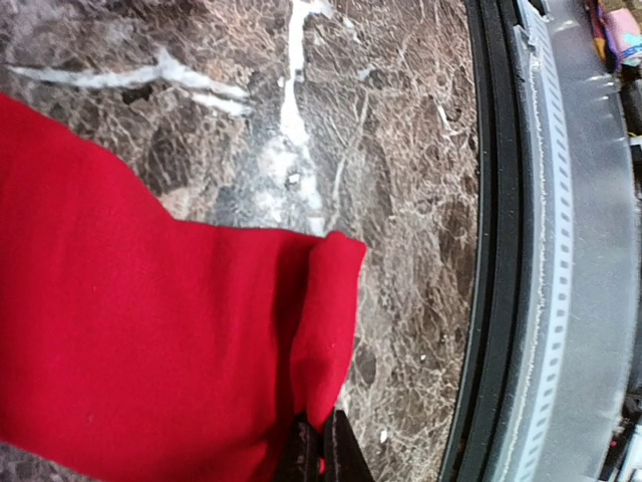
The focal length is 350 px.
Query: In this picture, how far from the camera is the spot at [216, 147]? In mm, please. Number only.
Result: 89
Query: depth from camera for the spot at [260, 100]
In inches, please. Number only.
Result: 3.8
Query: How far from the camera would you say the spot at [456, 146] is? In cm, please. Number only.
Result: 13.9
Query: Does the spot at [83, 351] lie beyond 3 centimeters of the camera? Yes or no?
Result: Yes.
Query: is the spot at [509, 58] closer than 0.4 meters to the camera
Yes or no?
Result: Yes.
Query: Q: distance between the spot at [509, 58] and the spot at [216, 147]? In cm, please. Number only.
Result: 20.3
